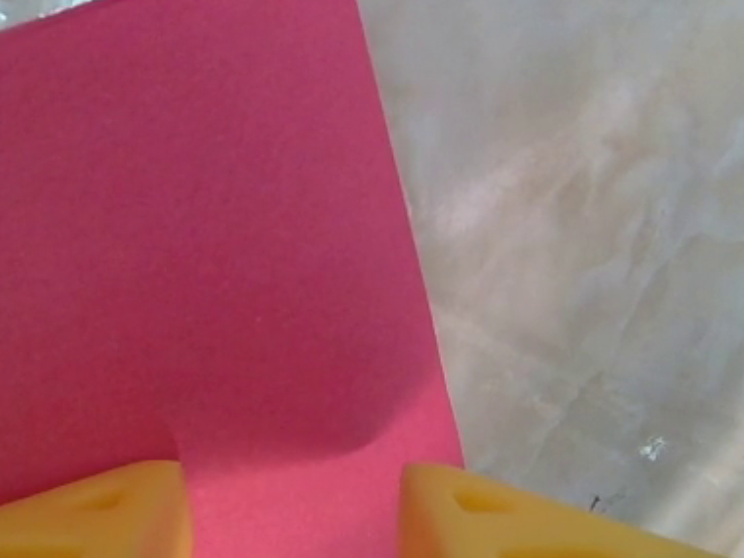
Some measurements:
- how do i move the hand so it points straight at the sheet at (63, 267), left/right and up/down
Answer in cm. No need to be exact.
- Correction is 2 cm left and 3 cm up.
